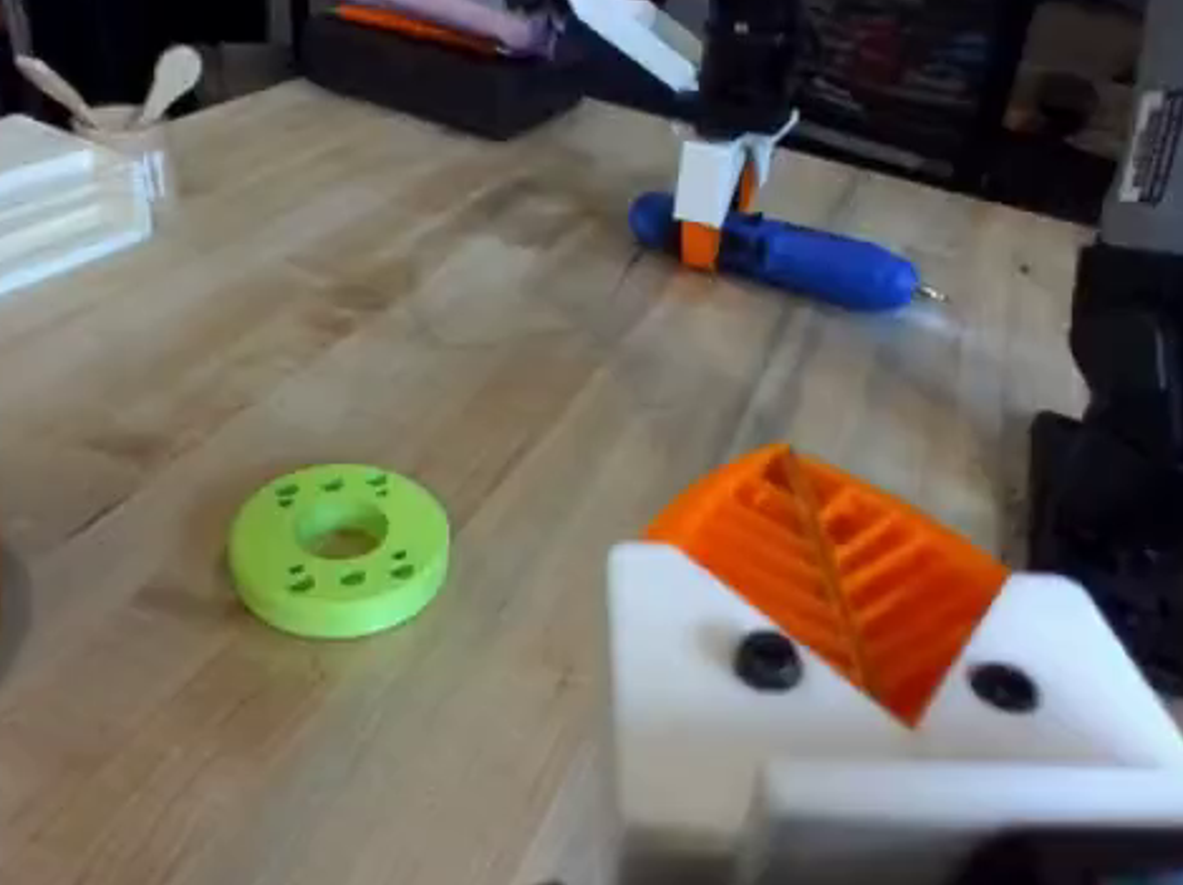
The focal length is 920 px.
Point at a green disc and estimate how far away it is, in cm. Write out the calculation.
Pixel: (341, 530)
Edges: (230, 550), (447, 550)
Span in pixels = 447 - 230 = 217 px
Physical span ~ 8.8 cm
Distance from the camera = focal length * physical span / span in pixels = 920 * 8.8 / 217 = 37.3 cm
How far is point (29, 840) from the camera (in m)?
0.292
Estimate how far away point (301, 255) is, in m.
0.634
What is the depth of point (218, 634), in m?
0.368
